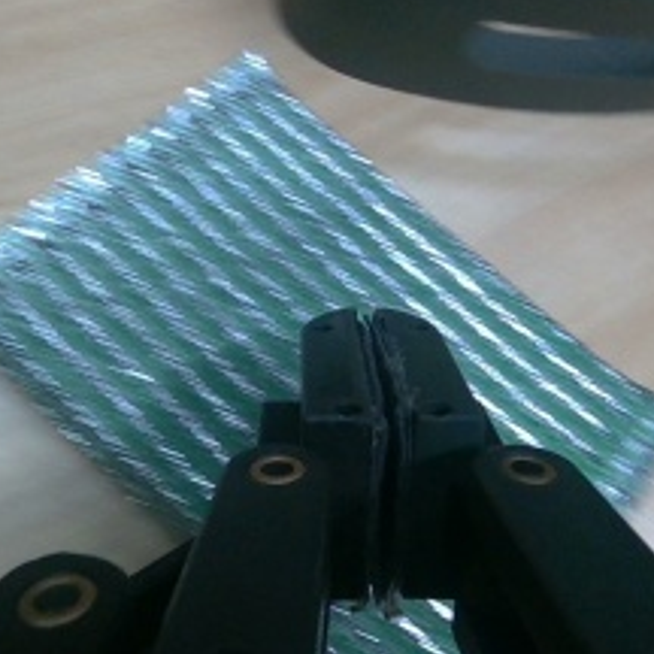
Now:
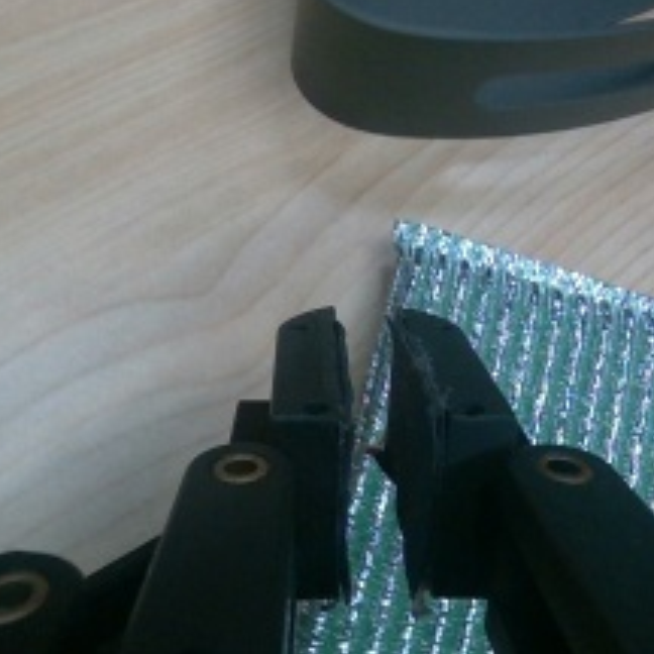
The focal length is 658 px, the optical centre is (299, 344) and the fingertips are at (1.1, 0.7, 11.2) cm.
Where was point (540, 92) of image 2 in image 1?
[540, 59]
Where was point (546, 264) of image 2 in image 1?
[515, 251]
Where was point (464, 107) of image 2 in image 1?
[451, 58]
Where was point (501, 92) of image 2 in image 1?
[494, 51]
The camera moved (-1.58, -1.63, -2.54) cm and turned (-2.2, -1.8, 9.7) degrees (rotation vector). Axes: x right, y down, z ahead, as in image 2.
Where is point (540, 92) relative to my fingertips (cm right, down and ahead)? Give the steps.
In image 1: (540, 59)
Lens distortion: small
Without the rotation = (540, 59) rotated by (2.2, 1.8, -9.7) degrees = (513, -15)
Parallax in y = -15 - 92 = -107 px
Pixels from centre = -15 - 344 = -359 px
Depth = (focal length * move down - pixels from centre * move ahead) / parallax = (658 * (-1.63) - (-359) * (-2.54)) / (-107) = (-1072.54 - 911.86) / (-107) = -1984.4 / (-107) = 18.5 cm
Right of the camera = (x - centre x) * depth / focal length = (540 - 299) * 18.5 / 658 = 6.8 cm
Down from the camera = (y - centre y) * depth / focal length = (92 - 344) * 18.5 / 658 = -7.1 cm
From the fingertips = (right, down, depth) - fingertips = (6.8, -7.1, 18.5) - (1.1, 0.7, 11.2) = (5.7, -7.8, 7.3) cm
Between the fingers? no
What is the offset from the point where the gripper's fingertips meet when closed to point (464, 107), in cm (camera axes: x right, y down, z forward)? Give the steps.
In image 1: (451, 58)
Lens distortion: small
Without the rotation = (451, 58) rotated by (2.2, 1.8, -9.7) degrees = (422, 1)
Parallax in y = 1 - 107 = -106 px
Pixels from centre = 1 - 344 = -343 px
Depth = (focal length * move down - pixels from centre * move ahead) / parallax = (658 * (-1.63) - (-343) * (-2.54)) / (-106) = (-1072.54 - 871.22) / (-106) = -1943.76 / (-106) = 18.3 cm
Right of the camera = (x - centre x) * depth / focal length = (464 - 299) * 18.3 / 658 = 4.6 cm
Down from the camera = (y - centre y) * depth / focal length = (107 - 344) * 18.3 / 658 = -6.6 cm
From the fingertips = (right, down, depth) - fingertips = (4.6, -6.6, 18.3) - (1.1, 0.7, 11.2) = (3.5, -7.3, 7.1) cm
Between the fingers? no
